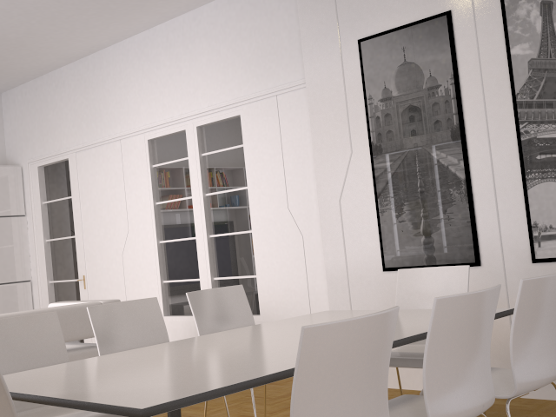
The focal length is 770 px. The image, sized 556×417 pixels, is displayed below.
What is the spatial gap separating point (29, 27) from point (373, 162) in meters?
3.73

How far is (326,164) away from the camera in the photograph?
245 inches

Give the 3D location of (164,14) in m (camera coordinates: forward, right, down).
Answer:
(7.46, -1.11, -1.90)

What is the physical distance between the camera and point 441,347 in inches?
108

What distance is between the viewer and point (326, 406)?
225 cm

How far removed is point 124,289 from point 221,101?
2.46 metres

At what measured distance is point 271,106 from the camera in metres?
6.80

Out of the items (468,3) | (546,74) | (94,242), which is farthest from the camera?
(94,242)

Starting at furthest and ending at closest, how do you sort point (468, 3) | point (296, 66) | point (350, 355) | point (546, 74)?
point (296, 66), point (468, 3), point (546, 74), point (350, 355)

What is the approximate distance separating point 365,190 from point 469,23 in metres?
1.43

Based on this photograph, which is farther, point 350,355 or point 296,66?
point 296,66

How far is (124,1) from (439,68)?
3038mm

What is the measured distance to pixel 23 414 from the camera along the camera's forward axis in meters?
3.58

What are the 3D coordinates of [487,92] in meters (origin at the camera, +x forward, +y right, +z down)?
(5.31, 1.40, -0.78)

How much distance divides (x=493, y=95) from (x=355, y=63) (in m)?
1.16

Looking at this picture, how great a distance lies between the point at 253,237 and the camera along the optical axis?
700 cm

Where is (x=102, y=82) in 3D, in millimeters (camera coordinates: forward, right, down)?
(8452, -1960, -1401)

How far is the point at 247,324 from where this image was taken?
4767 millimetres

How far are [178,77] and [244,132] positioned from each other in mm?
1079

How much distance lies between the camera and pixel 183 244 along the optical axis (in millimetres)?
7699

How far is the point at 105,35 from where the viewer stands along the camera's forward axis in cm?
790

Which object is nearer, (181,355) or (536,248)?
(181,355)

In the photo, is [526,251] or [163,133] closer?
[526,251]
